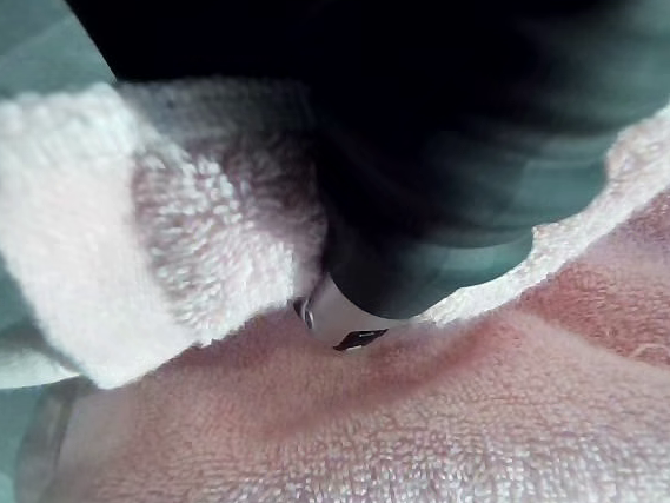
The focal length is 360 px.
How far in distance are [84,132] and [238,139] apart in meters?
0.03

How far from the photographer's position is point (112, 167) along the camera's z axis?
0.261 ft

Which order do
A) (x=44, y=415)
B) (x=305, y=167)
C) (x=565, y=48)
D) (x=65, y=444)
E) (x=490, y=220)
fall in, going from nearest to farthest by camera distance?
(x=565, y=48), (x=490, y=220), (x=305, y=167), (x=65, y=444), (x=44, y=415)

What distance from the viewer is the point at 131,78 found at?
0.08 meters

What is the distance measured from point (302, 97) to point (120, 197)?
0.05m

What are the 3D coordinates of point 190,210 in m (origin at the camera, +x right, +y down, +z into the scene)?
(-0.034, -0.010, 0.085)

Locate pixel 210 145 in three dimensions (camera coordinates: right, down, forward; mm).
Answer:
(-28, -24, 83)

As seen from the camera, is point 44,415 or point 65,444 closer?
point 65,444

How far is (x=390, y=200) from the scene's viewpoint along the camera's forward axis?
6.5cm

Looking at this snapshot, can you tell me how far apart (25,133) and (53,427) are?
145 millimetres

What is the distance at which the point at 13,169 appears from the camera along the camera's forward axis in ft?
0.23

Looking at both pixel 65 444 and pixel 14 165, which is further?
pixel 65 444

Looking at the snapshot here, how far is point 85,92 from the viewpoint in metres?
0.07

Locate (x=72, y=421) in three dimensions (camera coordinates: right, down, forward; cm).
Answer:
(-9.3, 6.0, 12.3)

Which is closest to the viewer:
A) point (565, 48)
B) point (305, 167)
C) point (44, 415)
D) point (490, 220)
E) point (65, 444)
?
point (565, 48)

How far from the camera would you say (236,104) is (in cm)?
8.1

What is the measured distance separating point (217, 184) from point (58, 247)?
0.04 metres

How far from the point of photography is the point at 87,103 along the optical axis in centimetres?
7.3

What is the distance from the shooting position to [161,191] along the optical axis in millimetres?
84

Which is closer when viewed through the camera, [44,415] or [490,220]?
[490,220]

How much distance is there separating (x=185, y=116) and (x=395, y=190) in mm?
50

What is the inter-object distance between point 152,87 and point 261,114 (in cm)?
2.3

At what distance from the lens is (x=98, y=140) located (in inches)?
3.00
